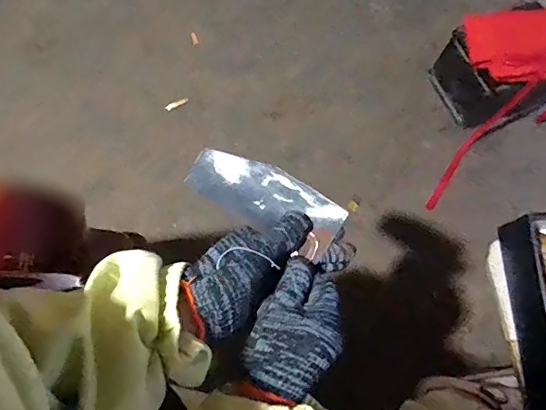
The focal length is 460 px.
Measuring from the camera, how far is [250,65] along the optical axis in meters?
1.05

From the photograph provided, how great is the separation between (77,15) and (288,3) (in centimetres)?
50.7

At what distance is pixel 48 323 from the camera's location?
12.87 inches

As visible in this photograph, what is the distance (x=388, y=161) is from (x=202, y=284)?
727 millimetres

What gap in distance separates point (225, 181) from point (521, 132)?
0.85 m

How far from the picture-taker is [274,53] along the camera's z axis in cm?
106.1

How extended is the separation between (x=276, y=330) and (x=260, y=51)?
828 mm

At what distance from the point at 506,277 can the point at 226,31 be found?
2.705ft

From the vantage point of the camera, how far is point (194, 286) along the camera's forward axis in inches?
13.77

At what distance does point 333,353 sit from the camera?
1.215 ft

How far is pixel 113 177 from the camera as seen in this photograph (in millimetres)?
941

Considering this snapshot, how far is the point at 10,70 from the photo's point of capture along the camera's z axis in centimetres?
107.6

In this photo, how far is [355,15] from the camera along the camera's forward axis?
3.642 feet

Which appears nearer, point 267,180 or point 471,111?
point 267,180

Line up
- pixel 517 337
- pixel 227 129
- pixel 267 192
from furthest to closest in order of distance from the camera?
pixel 227 129 → pixel 517 337 → pixel 267 192

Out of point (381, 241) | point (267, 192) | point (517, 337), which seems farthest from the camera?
point (381, 241)

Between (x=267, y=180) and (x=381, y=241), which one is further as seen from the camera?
(x=381, y=241)

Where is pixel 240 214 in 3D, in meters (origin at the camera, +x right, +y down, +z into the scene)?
(-0.029, 0.008, 0.413)

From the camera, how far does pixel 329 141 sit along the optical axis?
1.02 metres

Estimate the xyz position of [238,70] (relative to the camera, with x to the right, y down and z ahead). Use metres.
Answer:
(-0.078, -0.308, 1.049)

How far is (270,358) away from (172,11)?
3.191ft

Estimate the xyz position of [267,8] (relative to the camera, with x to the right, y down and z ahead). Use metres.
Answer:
(-0.012, -0.469, 1.096)
